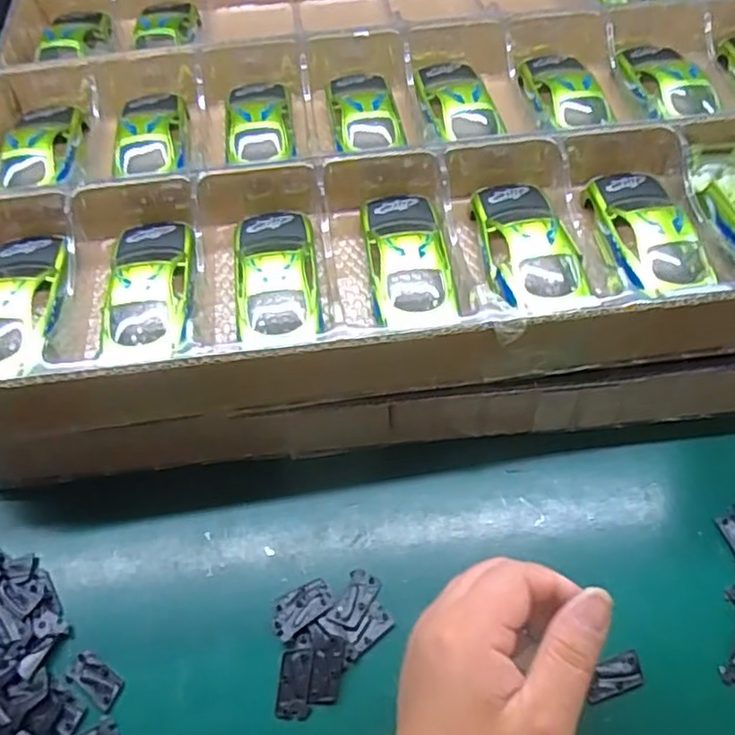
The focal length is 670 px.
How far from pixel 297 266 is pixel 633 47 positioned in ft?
1.181

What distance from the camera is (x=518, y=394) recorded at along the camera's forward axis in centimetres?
40.6

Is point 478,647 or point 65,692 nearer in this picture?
point 478,647

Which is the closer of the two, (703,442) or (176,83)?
(703,442)

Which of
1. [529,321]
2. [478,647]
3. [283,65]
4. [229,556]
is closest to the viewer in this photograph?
[478,647]

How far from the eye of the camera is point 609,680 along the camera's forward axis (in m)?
0.358

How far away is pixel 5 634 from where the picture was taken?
37.3cm

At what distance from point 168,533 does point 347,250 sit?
0.217 m

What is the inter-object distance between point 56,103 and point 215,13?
0.569ft

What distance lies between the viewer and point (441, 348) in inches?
14.47

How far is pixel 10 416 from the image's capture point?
365 millimetres

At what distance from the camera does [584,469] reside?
0.427 metres

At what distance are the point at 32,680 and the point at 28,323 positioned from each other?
0.650 feet

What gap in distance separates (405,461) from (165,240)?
0.695ft

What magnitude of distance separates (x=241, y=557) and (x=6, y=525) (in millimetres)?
154

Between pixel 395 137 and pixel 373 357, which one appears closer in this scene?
pixel 373 357

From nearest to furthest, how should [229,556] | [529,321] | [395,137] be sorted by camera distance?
[529,321]
[229,556]
[395,137]

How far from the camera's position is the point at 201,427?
39.7cm

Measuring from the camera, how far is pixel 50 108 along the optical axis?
1.683 ft

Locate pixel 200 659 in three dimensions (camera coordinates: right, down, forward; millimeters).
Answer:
(-93, 163, 372)

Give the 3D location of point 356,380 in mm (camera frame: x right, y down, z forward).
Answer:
(-6, 7, 380)

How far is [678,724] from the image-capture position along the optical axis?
35.0cm

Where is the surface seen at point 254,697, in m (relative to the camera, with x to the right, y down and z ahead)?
(-0.061, 0.178, 0.358)
